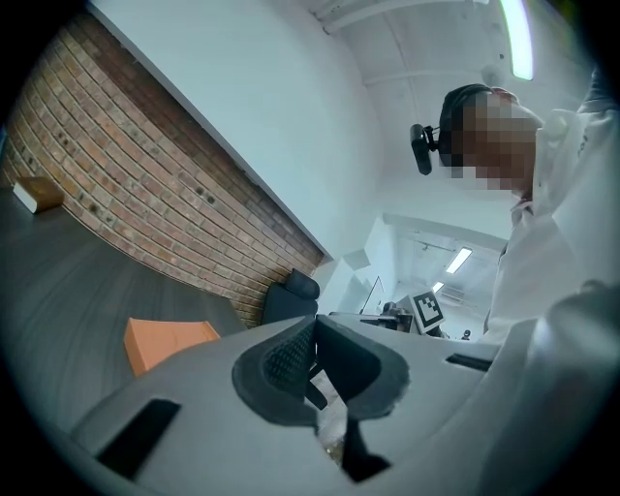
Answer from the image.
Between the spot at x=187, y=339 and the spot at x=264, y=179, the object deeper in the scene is the spot at x=264, y=179.
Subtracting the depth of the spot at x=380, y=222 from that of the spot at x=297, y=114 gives -0.77 m.
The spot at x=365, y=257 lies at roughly 1.38 m from the camera.
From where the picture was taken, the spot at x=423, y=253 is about 3.13 m away.
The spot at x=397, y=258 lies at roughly 3.96 m from the camera.
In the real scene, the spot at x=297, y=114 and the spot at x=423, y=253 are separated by 3.91 m, point to point.
